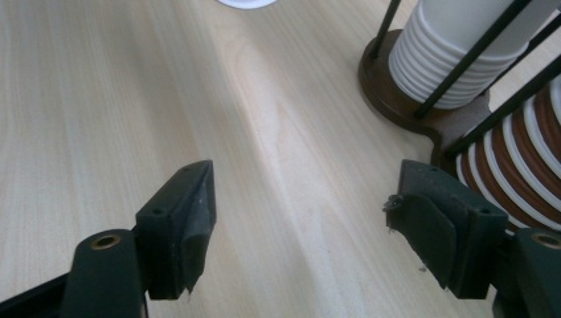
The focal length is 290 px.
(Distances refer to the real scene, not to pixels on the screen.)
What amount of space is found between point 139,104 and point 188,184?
0.168 meters

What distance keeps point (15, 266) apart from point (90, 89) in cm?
12.9

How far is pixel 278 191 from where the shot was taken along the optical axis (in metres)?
0.195

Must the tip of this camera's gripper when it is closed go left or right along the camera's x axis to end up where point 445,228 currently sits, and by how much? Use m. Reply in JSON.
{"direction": "right", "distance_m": 0.034}

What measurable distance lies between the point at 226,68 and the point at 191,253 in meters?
0.195

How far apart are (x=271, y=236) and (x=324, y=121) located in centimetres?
9.7

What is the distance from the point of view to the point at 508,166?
157 mm

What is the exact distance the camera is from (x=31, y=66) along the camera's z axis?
22.8 centimetres

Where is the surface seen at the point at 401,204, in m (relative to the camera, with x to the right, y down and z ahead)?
(0.040, 0.015, 0.095)

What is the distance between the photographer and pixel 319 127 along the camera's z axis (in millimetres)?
220

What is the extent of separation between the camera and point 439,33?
181 mm

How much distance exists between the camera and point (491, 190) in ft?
0.555

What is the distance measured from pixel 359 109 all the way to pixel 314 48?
0.072 metres

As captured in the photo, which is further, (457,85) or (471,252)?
(457,85)

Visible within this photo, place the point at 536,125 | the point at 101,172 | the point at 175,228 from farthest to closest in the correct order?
the point at 101,172 → the point at 536,125 → the point at 175,228

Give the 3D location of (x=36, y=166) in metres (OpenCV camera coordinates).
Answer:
(-0.164, 0.005, 0.192)

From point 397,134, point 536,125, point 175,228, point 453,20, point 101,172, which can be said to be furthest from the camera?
point 397,134

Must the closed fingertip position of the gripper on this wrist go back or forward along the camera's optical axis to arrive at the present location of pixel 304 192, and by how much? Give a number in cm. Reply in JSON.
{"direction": "forward", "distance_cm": 8.4}

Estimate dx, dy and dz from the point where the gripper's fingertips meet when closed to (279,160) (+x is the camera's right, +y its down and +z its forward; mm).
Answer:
(-9, -5, 93)

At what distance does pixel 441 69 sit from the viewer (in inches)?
7.62

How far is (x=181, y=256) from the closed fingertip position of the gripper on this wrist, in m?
0.056

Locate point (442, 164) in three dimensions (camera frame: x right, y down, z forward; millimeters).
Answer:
(114, 4, 201)

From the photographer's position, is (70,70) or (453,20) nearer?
(453,20)

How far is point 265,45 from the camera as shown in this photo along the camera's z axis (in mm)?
254

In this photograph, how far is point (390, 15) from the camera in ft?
0.671

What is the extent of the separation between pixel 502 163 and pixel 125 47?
0.939 ft
